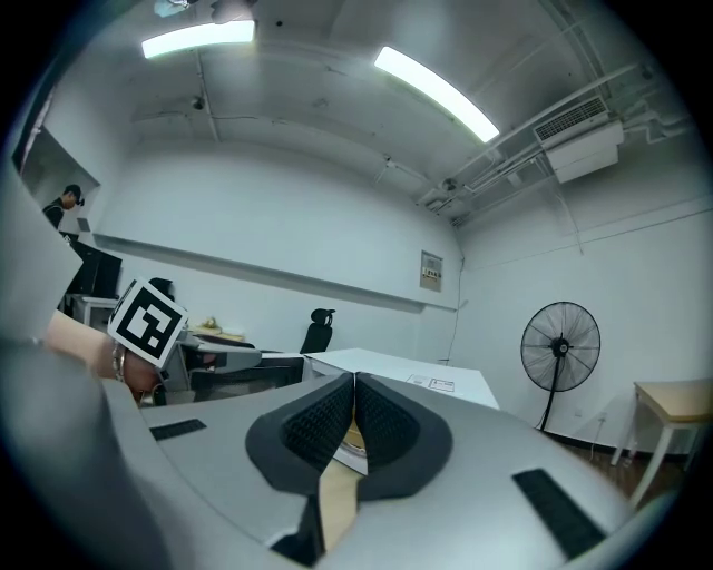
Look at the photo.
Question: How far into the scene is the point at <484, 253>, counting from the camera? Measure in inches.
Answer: 91.5 in.

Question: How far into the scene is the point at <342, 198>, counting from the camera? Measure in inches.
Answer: 79.3 in.

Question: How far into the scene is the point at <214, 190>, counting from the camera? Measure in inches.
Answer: 56.2 in.

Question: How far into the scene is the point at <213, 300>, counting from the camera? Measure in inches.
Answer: 57.2 in.

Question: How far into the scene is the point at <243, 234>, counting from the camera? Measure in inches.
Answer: 60.9 in.

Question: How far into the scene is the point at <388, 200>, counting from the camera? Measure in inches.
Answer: 90.0 in.

